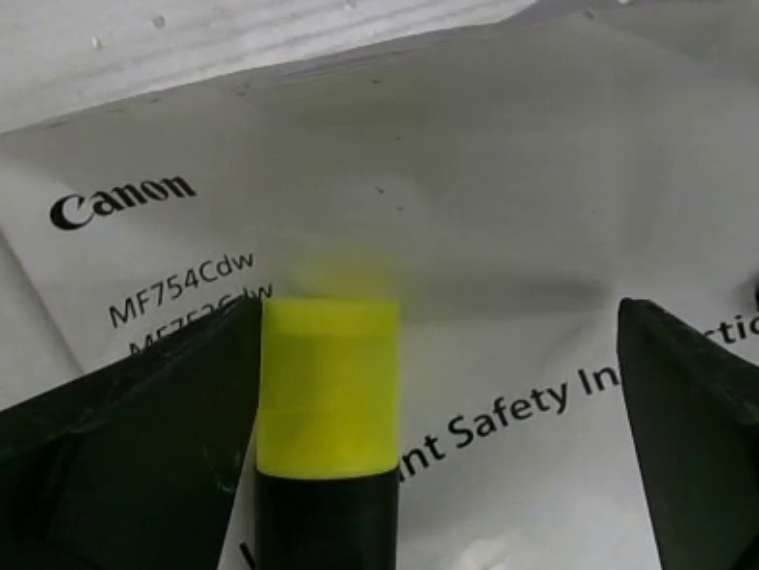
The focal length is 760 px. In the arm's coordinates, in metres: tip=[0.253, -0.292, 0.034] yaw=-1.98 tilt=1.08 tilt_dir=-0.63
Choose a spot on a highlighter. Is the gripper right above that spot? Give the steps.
Highlighter: pixel (327, 416)
Where the gripper would land: (396, 319)
Gap right in the image ≈ -0.019 m
Gap up in the image ≈ -0.019 m
Image right, in the arm's axes = (cos(yaw), sin(yaw)) = (cos(-1.98), sin(-1.98)) = (-0.398, -0.917)
Image up, in the arm's axes = (-sin(yaw), cos(yaw)) = (0.917, -0.398)
Move = gap right × image right + gap up × image up = -0.019 × (-0.398, -0.917) + (-0.019) × (0.917, -0.398) = (-0.010, 0.025) m
Goal = tip + move = (0.253, -0.292) + (-0.010, 0.025) = (0.243, -0.267) m
Distance to move = √((-0.010)² + 0.025²) = 0.027 m
Lined up (within 0.02 m)? 0.027 ≥ 0.02, so no
